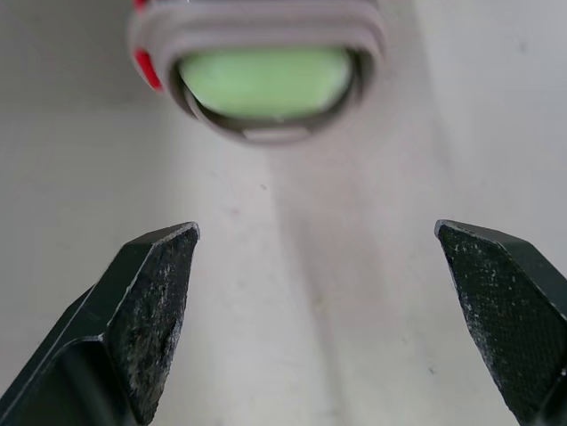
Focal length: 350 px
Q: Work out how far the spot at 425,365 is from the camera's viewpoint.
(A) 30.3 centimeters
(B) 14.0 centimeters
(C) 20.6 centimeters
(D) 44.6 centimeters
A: (B)
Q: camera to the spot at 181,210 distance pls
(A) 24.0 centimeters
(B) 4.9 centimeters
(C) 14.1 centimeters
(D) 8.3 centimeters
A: (C)
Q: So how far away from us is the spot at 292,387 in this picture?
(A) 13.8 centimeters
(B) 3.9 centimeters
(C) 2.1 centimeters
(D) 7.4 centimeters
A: (A)
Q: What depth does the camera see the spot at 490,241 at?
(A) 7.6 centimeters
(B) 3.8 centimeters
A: (A)
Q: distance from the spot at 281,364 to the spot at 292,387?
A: 1.0 centimeters
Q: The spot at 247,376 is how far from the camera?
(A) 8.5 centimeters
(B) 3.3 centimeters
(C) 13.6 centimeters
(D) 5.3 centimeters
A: (C)
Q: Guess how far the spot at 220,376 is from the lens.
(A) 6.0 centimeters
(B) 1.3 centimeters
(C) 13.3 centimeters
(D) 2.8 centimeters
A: (C)
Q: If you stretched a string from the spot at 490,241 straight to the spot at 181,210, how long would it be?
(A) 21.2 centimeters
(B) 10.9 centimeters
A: (B)
